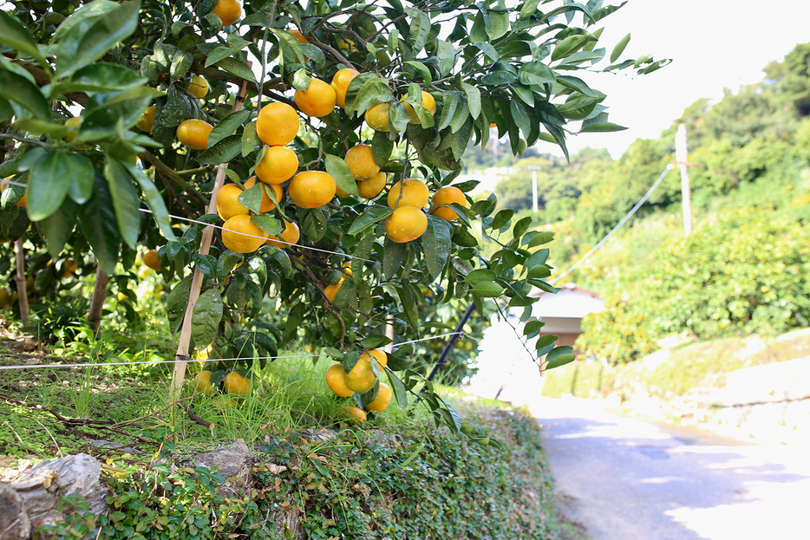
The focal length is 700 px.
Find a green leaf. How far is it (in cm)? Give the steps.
Position in the image: (101, 224)
Edges: (94, 171), (107, 273)
Size in the image = √((107 − 94)² + (273 − 171)²) = 103 px
Actual size ≈ 10.6 cm
Distance = focal length × actual size / size in the image = 700 × 10.6 / 103 = 72.0 cm
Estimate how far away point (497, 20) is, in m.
1.10
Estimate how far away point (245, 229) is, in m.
1.05
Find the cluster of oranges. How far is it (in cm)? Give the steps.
Position in the image: (361, 382)
Edges: (359, 420), (363, 351)
Size in the image = √((363 − 359)² + (420 − 351)²) = 69 px
Actual size ≈ 12.5 cm
Distance = focal length × actual size / size in the image = 700 × 12.5 / 69 = 126.8 cm
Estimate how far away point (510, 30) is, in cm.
112.3
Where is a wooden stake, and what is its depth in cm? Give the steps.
Position in the image: (198, 278)
Edges: (172, 400), (242, 83)
Size in the image = √((242 − 172)² + (400 − 83)²) = 325 px
Actual size ≈ 57.5 cm
Distance = focal length × actual size / size in the image = 700 × 57.5 / 325 = 123.8 cm
